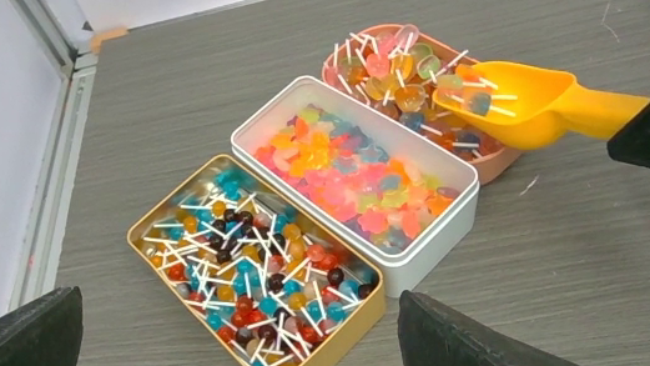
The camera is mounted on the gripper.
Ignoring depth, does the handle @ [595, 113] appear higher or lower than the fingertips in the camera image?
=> Higher
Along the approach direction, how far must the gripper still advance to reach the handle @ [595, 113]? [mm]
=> Approximately 186 mm
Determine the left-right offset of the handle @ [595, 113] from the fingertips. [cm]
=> Right by 21.6 cm
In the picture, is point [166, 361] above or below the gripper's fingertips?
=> Below
